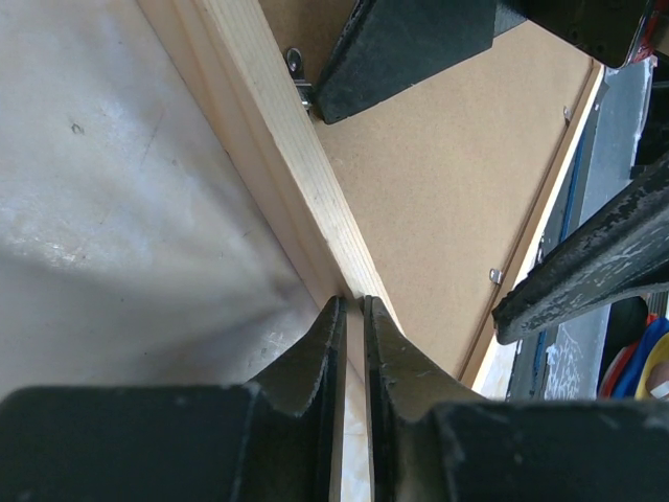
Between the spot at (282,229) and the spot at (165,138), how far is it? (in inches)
1.6 in
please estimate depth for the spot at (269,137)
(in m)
0.111 m
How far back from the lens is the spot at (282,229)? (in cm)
13.6 cm
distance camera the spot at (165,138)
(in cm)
11.0 cm
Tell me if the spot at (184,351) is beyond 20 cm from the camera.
nope
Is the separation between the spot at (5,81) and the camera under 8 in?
yep
